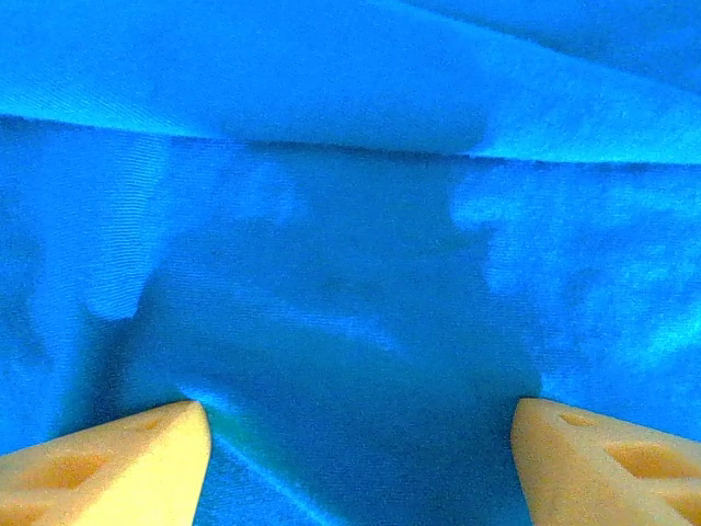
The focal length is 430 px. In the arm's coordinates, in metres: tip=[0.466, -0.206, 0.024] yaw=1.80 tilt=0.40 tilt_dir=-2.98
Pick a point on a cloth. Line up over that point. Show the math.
Cloth: at (356, 225)
Going straight down, the gripper lands at: (358, 422)
Offset right in the picture ≈ 0.000 m
Offset up in the picture ≈ 0.042 m
Picture right, in the arm's axes = (cos(yaw), sin(yaw)) = (cos(1.80), sin(1.80)) = (-0.227, 0.974)
Picture up, in the arm's axes = (-sin(yaw), cos(yaw)) = (-0.974, -0.227)
Move = offset right × picture right + offset up × picture up = 0.000 × (-0.227, 0.974) + 0.042 × (-0.974, -0.227) = (-0.041, -0.010) m
Goal = tip + move = (0.466, -0.206) + (-0.041, -0.010) = (0.425, -0.216) m
Length of the move = √((-0.041)² + (-0.010)²) = 0.042 m
Lined up to begin with (within 0.02 m)? 0.042 ≥ 0.02, so no
